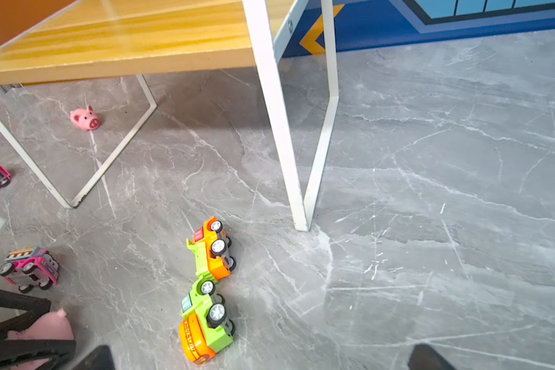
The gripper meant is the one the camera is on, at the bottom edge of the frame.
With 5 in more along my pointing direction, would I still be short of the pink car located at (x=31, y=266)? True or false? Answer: true
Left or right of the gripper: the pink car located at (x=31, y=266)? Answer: Left, I think.
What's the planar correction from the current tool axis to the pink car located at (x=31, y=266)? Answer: Go 8.1 in left and 4.2 in down.
